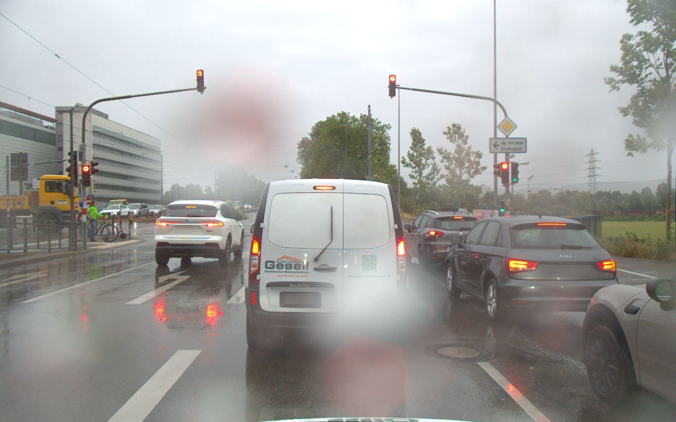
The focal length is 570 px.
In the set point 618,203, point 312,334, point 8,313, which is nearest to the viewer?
point 312,334

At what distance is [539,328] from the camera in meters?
7.27

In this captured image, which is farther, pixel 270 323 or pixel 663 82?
pixel 663 82

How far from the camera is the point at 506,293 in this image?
739 centimetres

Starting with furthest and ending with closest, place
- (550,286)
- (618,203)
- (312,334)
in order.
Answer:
1. (618,203)
2. (550,286)
3. (312,334)

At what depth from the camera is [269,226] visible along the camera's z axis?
5.78 metres

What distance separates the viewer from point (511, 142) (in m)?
23.1

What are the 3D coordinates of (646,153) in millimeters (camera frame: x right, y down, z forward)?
(9493, -1625, 17822)

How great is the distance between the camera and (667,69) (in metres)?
16.8

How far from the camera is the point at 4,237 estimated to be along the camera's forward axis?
14.8 m

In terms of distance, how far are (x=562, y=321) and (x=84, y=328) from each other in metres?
20.2

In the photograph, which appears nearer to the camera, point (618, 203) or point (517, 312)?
point (517, 312)

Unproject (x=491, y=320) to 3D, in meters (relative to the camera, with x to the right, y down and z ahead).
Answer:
(2.02, 1.47, 7.76)

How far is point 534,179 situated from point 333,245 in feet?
61.9

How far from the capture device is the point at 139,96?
22782mm

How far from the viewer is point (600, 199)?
2230cm

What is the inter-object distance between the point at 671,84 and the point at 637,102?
1.20 metres

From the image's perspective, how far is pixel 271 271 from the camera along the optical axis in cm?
574

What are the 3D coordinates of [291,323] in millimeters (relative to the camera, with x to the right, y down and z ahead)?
(-517, 1094, 5624)

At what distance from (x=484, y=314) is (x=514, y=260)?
823mm

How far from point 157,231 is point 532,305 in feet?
32.4

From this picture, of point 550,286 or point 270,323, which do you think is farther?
point 550,286

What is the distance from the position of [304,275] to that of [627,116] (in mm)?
16297
